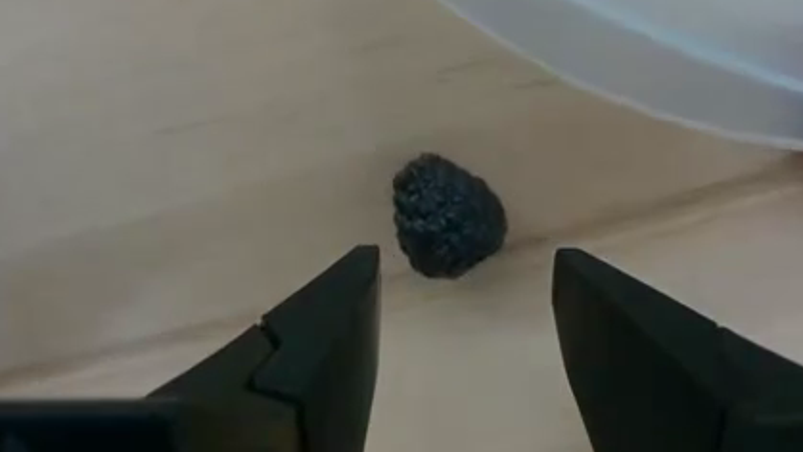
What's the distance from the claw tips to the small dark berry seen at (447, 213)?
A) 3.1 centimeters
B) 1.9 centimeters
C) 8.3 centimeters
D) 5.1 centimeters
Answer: A) 3.1 centimeters
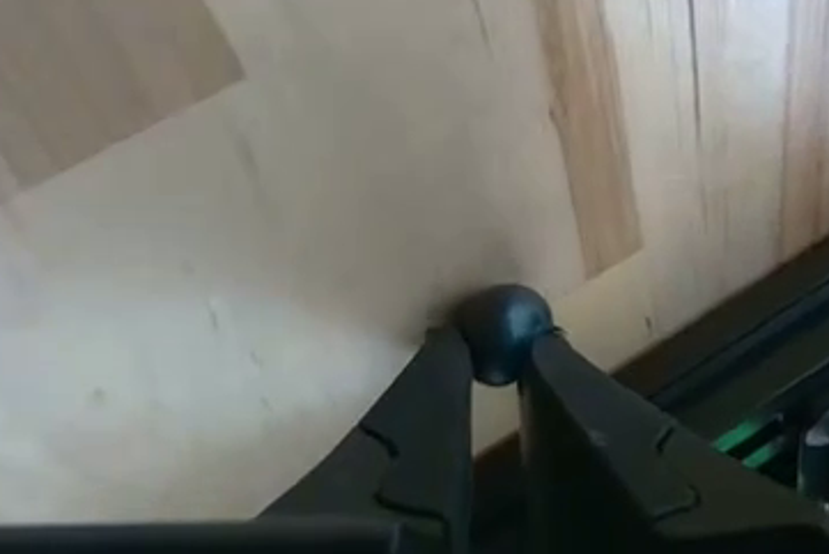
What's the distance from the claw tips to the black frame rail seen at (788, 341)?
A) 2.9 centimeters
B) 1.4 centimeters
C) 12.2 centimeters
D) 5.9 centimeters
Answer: D) 5.9 centimeters
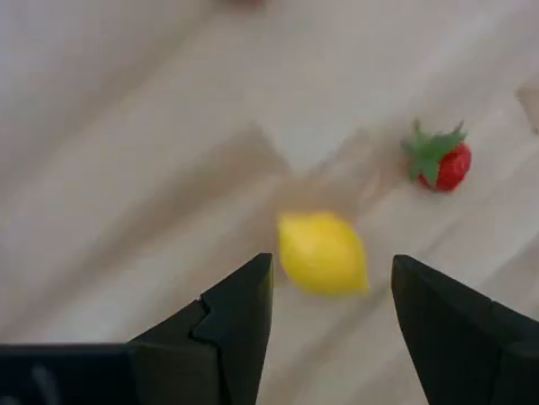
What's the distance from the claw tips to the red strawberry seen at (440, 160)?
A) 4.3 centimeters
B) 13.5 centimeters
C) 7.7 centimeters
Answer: B) 13.5 centimeters
